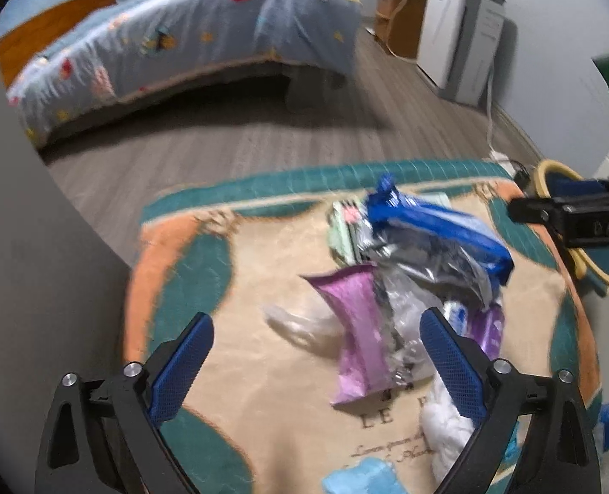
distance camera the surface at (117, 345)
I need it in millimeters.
about 333mm
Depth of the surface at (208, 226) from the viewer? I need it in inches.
about 10.1in
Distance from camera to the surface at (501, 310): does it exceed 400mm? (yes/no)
no
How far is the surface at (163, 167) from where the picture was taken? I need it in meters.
about 0.688m
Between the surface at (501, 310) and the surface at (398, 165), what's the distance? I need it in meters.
about 0.201m
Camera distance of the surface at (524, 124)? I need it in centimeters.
about 69.1cm
